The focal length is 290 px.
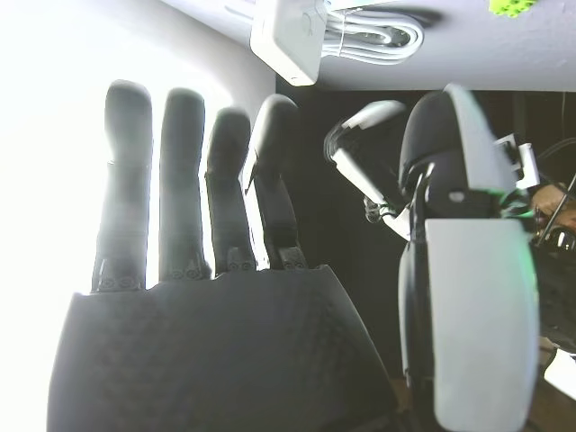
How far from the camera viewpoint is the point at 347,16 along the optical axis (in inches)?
12.79

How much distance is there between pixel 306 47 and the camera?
259 mm

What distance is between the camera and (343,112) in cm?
75.1

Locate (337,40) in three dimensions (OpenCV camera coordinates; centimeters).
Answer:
(5.8, -23.2, 35.3)

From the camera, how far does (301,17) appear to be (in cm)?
25.0

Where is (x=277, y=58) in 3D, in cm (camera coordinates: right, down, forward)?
(-1.1, -14.3, 24.4)

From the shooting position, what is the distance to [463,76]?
22.21 inches

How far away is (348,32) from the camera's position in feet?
1.142

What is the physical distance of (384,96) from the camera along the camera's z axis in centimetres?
72.5

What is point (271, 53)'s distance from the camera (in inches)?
9.39

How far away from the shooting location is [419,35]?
33.7 centimetres
